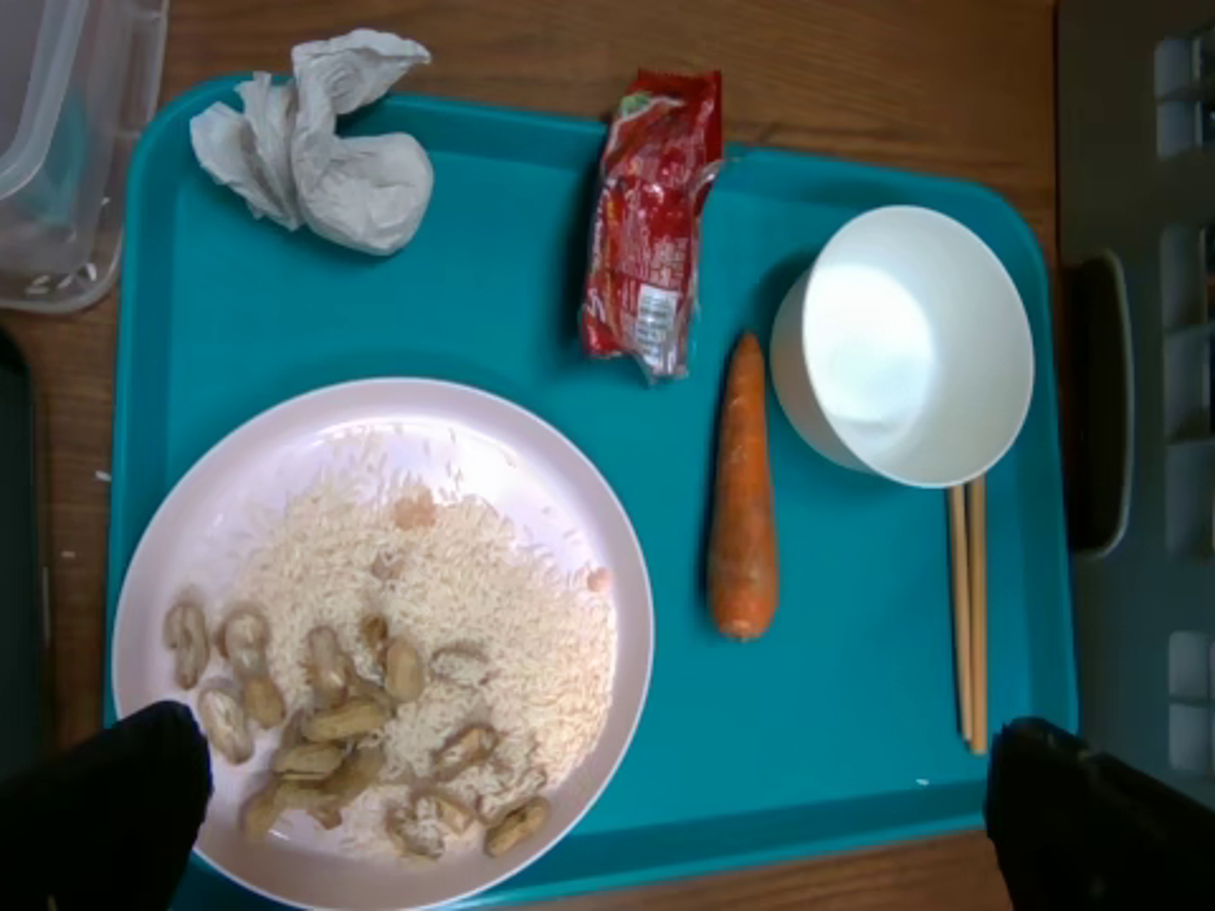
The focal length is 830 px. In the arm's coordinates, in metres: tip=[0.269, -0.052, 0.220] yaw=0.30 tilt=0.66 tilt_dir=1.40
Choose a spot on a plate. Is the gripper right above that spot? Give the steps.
Plate: at (383, 636)
Going straight down, the gripper lands at: (397, 615)
Gap right in the picture ≈ -0.005 m
Gap up in the picture ≈ -0.007 m
Picture right, in the arm's axes = (cos(yaw), sin(yaw)) = (cos(0.30), sin(0.30)) = (0.955, 0.296)
Picture up, in the arm's axes = (-sin(yaw), cos(yaw)) = (-0.296, 0.955)
Move = gap right × picture right + gap up × picture up = -0.005 × (0.955, 0.296) + (-0.007) × (-0.296, 0.955) = (-0.003, -0.008) m
New position = tip + move = (0.269, -0.052) + (-0.003, -0.008) = (0.266, -0.060) m
Length of the move = √((-0.003)² + (-0.008)²) = 0.009 m
Lined up (within 0.02 m)? 0.009 < 0.02, so yes
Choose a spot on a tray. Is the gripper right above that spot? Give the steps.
Tray: at (851, 684)
Going straight down, the gripper lands at: (397, 615)
Gap right in the picture ≈ 0.203 m
Gap up in the picture ≈ -0.034 m
Picture right, in the arm's axes = (cos(yaw), sin(yaw)) = (cos(0.30), sin(0.30)) = (0.955, 0.296)
Picture up, in the arm's axes = (-sin(yaw), cos(yaw)) = (-0.296, 0.955)
Move = gap right × picture right + gap up × picture up = 0.203 × (0.955, 0.296) + (-0.034) × (-0.296, 0.955) = (0.204, 0.028) m
New position = tip + move = (0.269, -0.052) + (0.204, 0.028) = (0.473, -0.024) m
Length of the move = √(0.204² + 0.028²) = 0.206 m
Lined up (within 0.02 m)? 0.206 ≥ 0.02, so no
